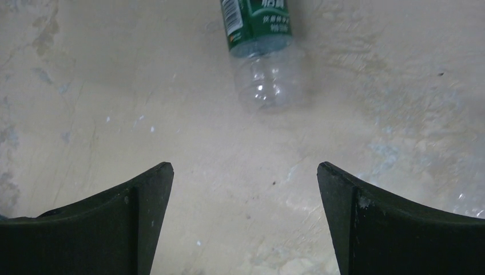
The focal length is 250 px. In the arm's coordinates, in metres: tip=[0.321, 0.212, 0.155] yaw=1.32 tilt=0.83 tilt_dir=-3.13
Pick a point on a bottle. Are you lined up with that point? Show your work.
Bottle: at (263, 50)
Where the gripper would land if lowered straight down: (279, 142)
Offset right in the image ≈ -0.006 m
Offset up in the image ≈ 0.088 m
Image right, in the arm's axes = (cos(yaw), sin(yaw)) = (cos(1.32), sin(1.32)) = (0.248, 0.969)
Image up, in the arm's axes = (-sin(yaw), cos(yaw)) = (-0.969, 0.248)
Move = offset right · image right + offset up · image up = -0.006 · (0.248, 0.969) + 0.088 · (-0.969, 0.248) = (-0.087, 0.016) m
Target = tip + move = (0.321, 0.212) + (-0.087, 0.016) = (0.234, 0.228) m
Distance to move = √((-0.087)² + 0.016²) = 0.088 m
Lined up (within 0.02 m)? 0.088 ≥ 0.02, so no
